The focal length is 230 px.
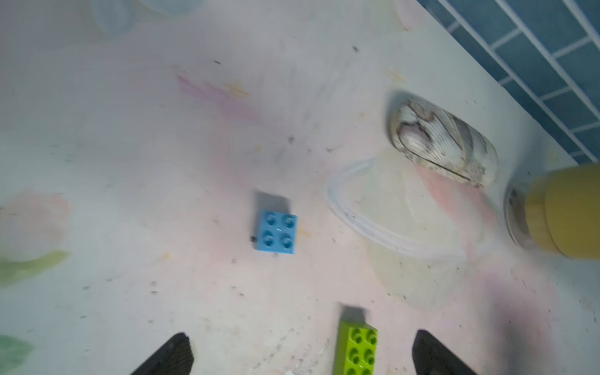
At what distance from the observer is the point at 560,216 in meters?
0.268

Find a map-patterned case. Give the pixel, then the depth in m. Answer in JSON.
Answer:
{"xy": [444, 144], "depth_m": 0.259}

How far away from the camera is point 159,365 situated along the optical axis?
0.072 m

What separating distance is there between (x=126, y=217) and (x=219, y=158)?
0.270 feet

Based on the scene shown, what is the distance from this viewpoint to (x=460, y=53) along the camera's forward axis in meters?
0.357

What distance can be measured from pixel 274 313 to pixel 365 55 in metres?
0.285

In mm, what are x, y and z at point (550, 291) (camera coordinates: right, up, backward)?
(387, -149, -350)

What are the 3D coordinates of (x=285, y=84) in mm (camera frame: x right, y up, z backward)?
(-15, 97, -246)

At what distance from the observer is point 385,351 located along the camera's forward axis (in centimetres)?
23.8

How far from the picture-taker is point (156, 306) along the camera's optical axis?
17.7 centimetres

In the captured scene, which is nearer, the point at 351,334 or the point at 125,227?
the point at 125,227

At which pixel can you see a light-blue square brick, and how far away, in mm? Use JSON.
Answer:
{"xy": [276, 232], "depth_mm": 200}

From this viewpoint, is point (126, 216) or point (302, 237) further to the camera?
point (302, 237)

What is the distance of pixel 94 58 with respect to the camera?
0.625ft

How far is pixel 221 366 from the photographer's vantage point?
0.606ft

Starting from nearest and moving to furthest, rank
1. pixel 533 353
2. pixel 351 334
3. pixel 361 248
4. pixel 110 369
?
pixel 110 369, pixel 351 334, pixel 361 248, pixel 533 353

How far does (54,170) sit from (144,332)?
12.8 cm

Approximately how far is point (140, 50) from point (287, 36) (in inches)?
5.44

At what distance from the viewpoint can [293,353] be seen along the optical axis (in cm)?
20.6
